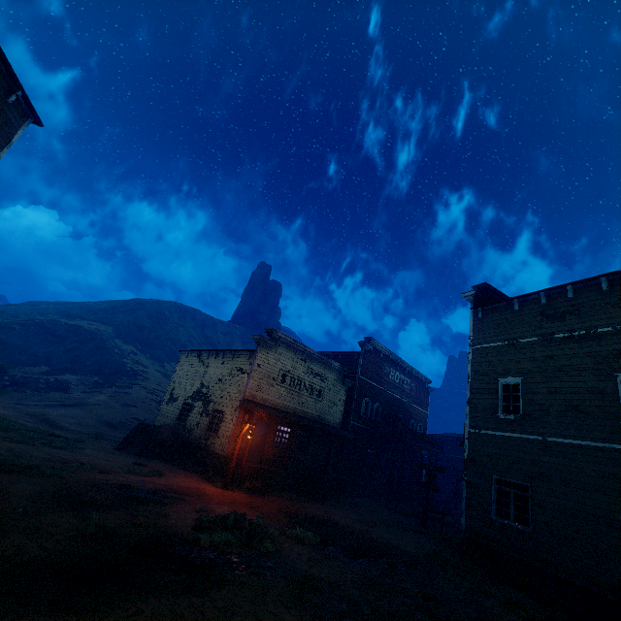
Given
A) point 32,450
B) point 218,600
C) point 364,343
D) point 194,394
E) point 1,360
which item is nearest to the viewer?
point 218,600

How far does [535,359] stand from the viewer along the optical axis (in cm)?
1292

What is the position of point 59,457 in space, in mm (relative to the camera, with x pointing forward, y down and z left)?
(12641, 5985, 10211)

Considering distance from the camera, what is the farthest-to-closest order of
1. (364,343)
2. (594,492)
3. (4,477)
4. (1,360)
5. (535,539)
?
(1,360), (364,343), (535,539), (594,492), (4,477)

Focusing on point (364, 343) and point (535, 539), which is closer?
point (535, 539)

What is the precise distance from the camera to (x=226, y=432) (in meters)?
18.0

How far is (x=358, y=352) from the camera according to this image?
28.5 m

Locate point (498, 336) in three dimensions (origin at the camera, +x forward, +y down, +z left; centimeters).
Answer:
(1472, 122, -890)

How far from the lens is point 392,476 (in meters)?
25.3

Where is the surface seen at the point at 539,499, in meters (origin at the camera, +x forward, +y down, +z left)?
(11.02, 6.70, -8.15)

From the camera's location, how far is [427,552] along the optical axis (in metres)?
12.2

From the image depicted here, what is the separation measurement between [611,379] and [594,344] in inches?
53.6

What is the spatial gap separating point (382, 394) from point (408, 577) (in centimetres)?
2182

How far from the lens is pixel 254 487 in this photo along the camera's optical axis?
573 inches

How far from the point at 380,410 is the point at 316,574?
2339cm

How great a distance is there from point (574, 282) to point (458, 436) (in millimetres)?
33291

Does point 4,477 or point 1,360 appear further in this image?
point 1,360

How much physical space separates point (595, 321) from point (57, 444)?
2334 cm

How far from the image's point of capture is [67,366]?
127 feet

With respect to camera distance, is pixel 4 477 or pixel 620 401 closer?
pixel 4 477

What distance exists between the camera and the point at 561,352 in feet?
40.0

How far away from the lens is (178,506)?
10.3 meters

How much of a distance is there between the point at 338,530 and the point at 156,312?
203 ft
